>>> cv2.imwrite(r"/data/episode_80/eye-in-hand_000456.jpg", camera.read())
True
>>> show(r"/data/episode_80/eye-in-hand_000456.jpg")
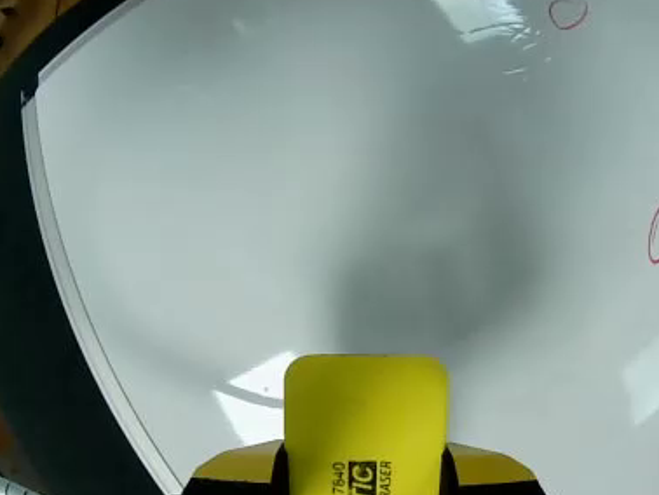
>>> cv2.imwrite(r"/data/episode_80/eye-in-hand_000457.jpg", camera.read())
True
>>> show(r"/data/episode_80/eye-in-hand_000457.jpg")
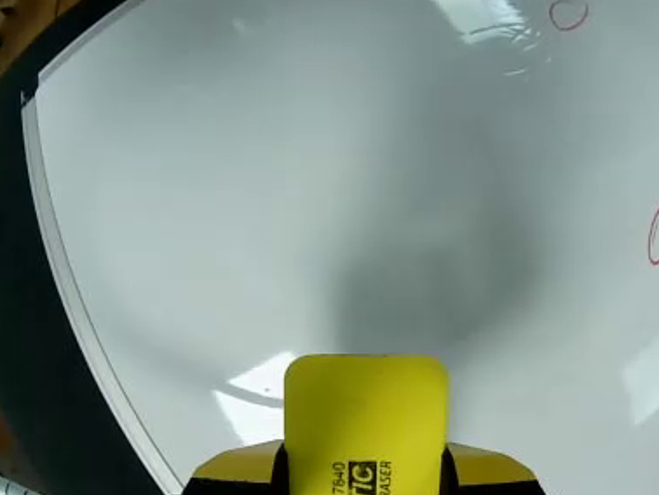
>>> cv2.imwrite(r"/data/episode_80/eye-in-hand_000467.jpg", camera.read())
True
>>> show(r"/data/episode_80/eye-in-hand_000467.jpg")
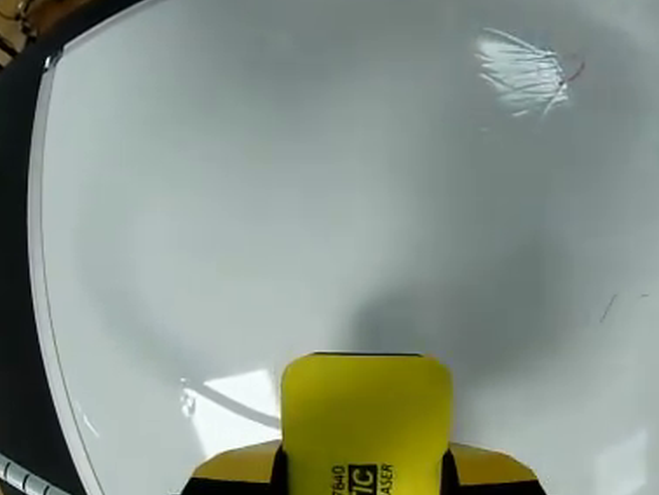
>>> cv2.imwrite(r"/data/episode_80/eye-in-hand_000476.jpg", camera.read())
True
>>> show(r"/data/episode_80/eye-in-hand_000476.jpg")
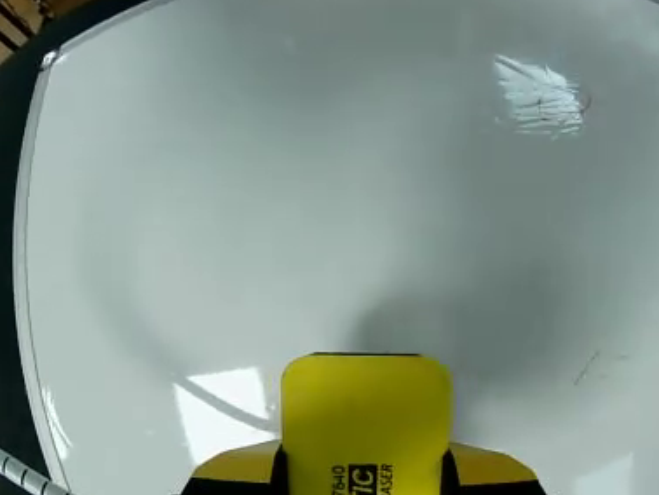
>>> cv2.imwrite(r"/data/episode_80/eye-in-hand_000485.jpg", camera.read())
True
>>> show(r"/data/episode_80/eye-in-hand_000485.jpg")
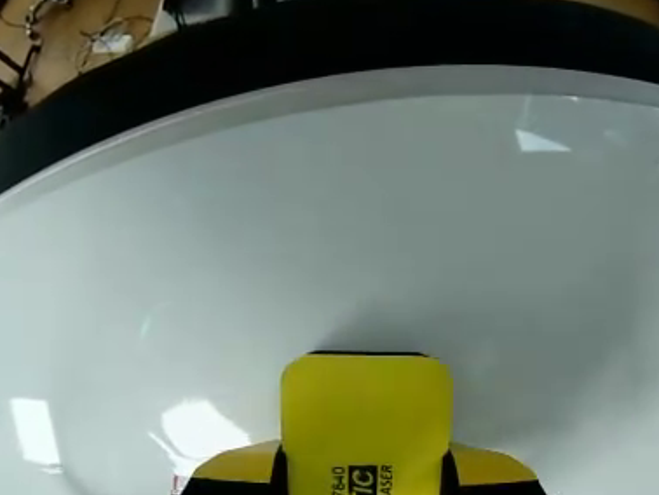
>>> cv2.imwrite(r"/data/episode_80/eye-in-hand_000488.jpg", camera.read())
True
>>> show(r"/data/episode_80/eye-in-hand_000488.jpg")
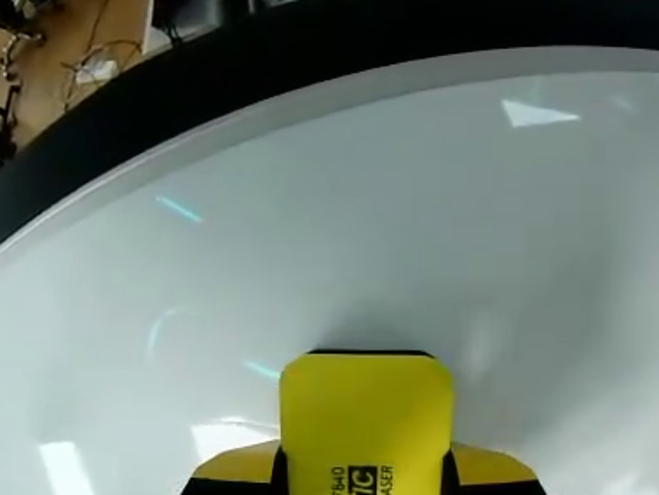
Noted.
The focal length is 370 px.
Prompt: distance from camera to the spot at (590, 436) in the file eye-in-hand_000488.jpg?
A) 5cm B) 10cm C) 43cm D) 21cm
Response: B

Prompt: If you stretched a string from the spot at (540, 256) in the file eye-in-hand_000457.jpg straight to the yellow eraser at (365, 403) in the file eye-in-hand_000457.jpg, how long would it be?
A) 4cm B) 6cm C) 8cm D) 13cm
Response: D

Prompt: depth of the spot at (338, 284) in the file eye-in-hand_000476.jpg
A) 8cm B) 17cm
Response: B

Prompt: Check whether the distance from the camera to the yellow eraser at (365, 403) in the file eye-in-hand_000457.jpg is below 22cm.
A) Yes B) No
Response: A

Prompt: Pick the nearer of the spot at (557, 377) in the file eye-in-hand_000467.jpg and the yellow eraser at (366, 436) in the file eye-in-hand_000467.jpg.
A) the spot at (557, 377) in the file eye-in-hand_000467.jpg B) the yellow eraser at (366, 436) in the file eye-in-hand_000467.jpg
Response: B

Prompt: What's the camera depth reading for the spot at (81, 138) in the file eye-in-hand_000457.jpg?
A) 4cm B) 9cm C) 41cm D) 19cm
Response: D

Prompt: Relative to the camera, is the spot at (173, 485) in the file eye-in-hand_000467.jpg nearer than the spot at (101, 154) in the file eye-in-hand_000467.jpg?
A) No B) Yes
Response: B

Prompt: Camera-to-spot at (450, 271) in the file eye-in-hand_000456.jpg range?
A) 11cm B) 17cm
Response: B

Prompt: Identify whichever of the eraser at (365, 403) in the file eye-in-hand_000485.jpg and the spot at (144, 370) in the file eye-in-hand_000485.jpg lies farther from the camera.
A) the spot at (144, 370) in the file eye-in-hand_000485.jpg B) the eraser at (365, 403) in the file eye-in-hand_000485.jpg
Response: A

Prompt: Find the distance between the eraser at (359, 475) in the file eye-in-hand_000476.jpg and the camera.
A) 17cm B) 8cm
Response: B

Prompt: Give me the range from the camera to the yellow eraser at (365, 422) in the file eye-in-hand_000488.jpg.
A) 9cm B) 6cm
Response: A

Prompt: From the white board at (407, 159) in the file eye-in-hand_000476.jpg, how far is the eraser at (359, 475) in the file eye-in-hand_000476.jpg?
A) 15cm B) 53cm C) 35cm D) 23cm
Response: A

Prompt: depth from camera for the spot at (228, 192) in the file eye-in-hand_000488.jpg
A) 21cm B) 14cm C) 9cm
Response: B

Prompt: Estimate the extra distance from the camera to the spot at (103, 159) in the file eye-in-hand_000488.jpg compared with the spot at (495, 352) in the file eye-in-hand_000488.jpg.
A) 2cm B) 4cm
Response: B

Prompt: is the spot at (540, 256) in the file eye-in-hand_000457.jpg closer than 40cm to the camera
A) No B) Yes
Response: B

